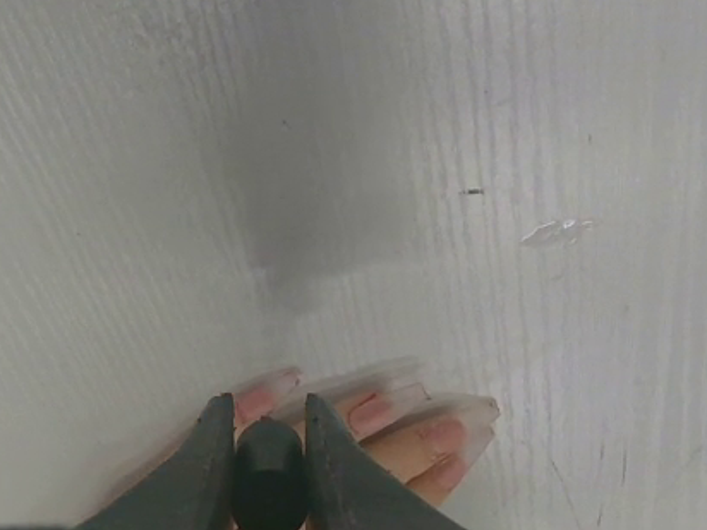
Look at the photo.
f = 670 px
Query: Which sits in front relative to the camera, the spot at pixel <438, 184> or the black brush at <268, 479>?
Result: The black brush at <268, 479> is closer to the camera.
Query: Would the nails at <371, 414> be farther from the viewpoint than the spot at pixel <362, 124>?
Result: yes
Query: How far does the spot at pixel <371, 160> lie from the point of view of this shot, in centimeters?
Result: About 16.1 centimeters from the camera.
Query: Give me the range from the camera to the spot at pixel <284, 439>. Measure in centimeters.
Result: It's roughly 12.3 centimeters from the lens.
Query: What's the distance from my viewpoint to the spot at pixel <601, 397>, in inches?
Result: Roughly 7.7 inches from the viewpoint.
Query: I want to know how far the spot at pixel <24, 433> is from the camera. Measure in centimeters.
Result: It's roughly 20.2 centimeters from the lens.
